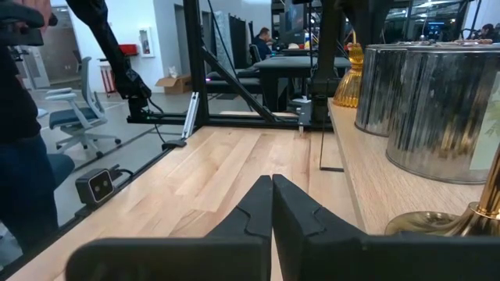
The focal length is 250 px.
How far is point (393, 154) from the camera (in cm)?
21.7
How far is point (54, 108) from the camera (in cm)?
269.3
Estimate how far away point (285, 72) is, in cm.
117.7
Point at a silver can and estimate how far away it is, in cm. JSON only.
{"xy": [445, 124], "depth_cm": 17.6}
